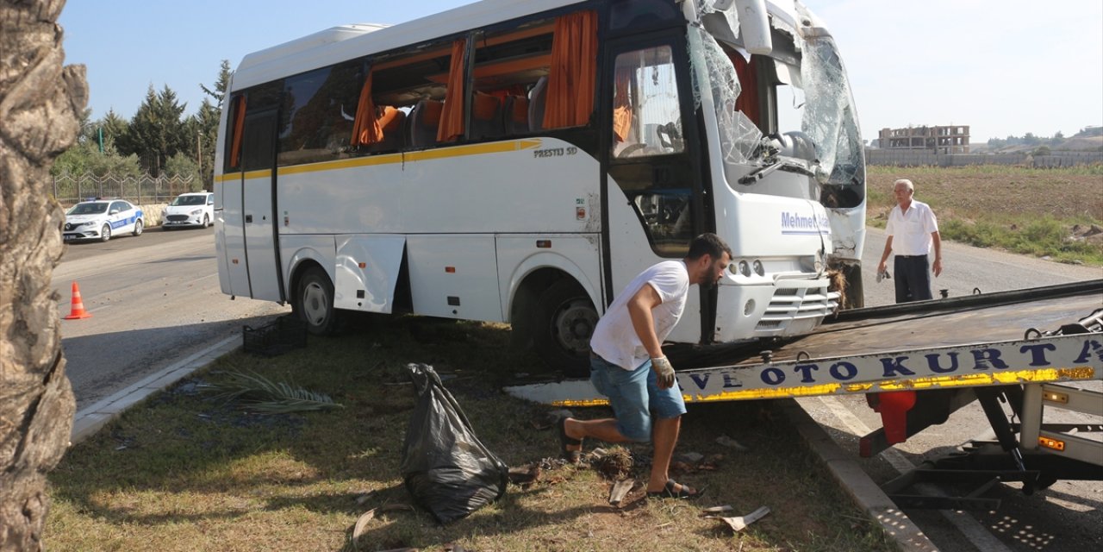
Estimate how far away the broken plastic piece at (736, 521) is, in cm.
487.1
